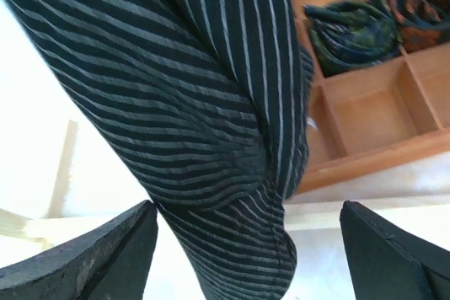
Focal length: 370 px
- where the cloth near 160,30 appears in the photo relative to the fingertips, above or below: above
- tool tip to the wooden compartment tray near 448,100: 31.3 cm
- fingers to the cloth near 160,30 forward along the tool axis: 0.7 cm
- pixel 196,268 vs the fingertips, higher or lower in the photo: lower
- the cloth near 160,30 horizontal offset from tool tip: 2.3 cm to the left
